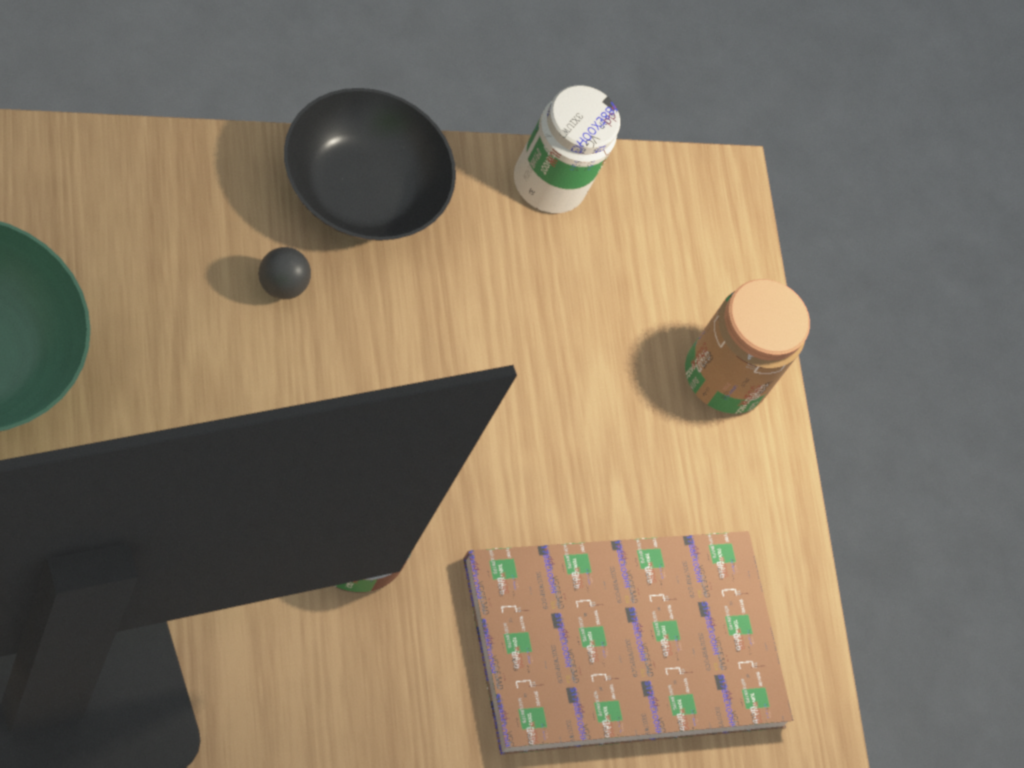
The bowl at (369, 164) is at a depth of 2.37 metres.
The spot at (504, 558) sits 2.22 metres from the camera.
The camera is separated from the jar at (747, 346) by 2.27 metres.
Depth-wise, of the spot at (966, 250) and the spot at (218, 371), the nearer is the spot at (218, 371).
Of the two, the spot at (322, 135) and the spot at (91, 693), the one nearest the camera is the spot at (91, 693).
